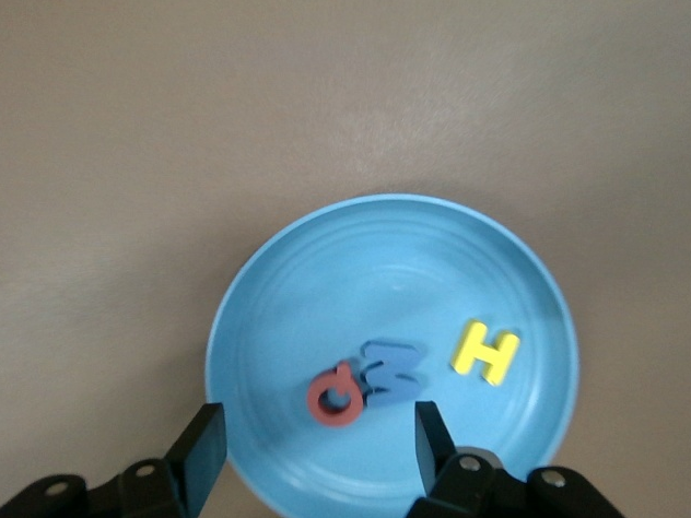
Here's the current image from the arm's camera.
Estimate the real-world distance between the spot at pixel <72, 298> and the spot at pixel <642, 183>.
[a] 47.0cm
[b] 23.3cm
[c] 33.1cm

c

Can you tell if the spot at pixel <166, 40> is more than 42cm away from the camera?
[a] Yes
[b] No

b

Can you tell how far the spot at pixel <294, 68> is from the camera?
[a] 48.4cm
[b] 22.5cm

b

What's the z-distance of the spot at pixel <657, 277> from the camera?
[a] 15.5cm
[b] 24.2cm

b

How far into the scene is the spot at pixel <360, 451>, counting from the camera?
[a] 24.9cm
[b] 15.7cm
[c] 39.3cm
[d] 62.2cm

a

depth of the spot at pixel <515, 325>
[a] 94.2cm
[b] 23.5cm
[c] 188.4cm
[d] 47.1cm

b

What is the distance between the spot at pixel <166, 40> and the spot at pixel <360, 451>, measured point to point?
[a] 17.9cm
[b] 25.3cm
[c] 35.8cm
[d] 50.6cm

b

